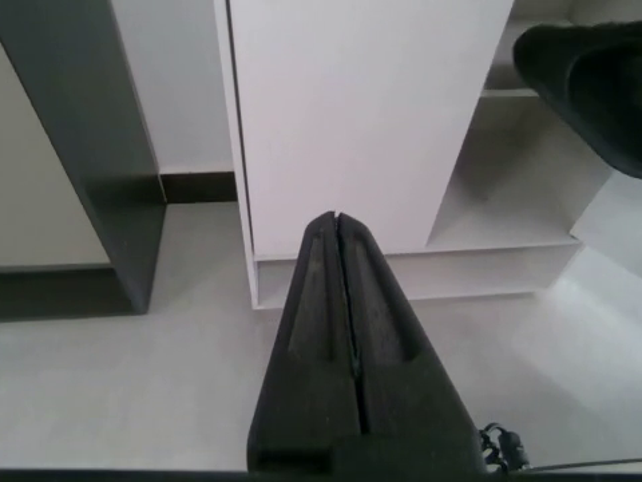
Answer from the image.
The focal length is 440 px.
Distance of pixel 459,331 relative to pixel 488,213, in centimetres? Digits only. 13.4
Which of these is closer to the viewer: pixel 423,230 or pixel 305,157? pixel 305,157
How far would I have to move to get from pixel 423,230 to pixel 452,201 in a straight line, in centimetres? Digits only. 8.8
